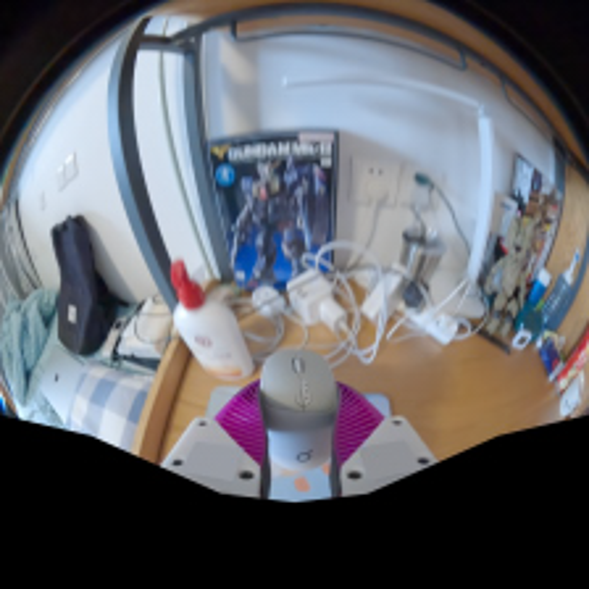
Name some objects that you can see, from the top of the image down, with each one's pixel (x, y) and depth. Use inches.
1. white wall socket: [372, 182], 13.8 in
2. Gundam model box: [274, 193], 12.5 in
3. white wall socket: [408, 193], 14.0 in
4. metal cup: [419, 256], 13.8 in
5. white power adapter: [387, 290], 12.8 in
6. white power adapter: [311, 298], 14.4 in
7. white power adapter: [266, 301], 16.6 in
8. white bottle: [211, 332], 9.6 in
9. white cable: [269, 343], 14.7 in

